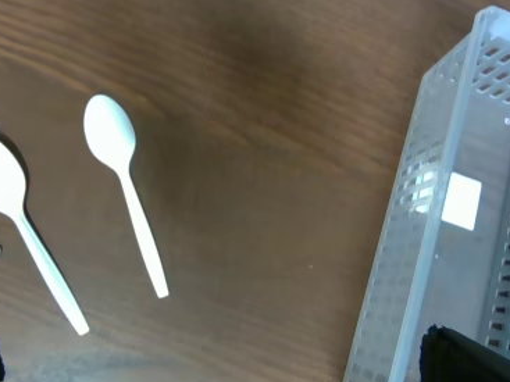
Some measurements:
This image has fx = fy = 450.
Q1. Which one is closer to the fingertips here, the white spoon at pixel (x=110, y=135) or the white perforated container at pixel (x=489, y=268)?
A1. The white spoon

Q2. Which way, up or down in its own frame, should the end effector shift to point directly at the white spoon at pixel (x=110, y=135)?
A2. Down

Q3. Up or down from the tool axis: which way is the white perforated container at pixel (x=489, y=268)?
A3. Down

